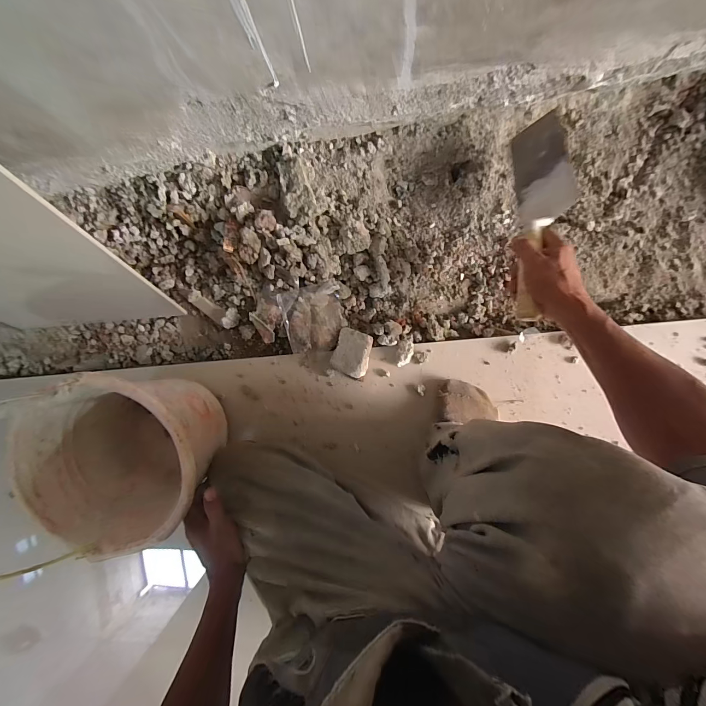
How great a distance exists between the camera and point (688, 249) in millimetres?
521

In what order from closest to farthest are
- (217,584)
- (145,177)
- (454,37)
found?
(454,37), (217,584), (145,177)

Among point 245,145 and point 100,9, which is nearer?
point 100,9

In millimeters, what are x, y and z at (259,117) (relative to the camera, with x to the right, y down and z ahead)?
(-130, -327, 463)

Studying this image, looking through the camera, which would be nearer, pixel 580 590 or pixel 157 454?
pixel 580 590

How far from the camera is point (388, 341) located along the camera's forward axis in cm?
56.3

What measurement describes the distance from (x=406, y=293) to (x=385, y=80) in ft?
0.962

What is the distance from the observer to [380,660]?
0.201 metres

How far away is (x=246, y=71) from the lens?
1.262 feet

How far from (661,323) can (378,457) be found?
50.3cm

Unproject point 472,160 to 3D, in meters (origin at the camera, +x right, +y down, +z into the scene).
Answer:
(0.196, -0.314, 0.545)

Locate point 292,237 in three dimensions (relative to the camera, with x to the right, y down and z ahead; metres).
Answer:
(-0.098, -0.187, 0.543)

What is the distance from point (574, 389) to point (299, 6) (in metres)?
0.611

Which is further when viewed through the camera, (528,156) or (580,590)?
(528,156)

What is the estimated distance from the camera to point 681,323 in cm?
51.7

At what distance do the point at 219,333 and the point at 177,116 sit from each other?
0.339 metres

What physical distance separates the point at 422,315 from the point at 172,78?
460 mm

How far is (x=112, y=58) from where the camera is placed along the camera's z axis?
35.0cm

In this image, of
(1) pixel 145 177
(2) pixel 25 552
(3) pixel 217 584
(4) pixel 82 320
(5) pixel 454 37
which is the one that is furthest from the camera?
(2) pixel 25 552

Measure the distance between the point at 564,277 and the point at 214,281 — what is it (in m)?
0.558

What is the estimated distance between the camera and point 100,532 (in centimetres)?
51.5

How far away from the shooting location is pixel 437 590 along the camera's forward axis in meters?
0.328

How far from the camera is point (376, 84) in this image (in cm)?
42.2
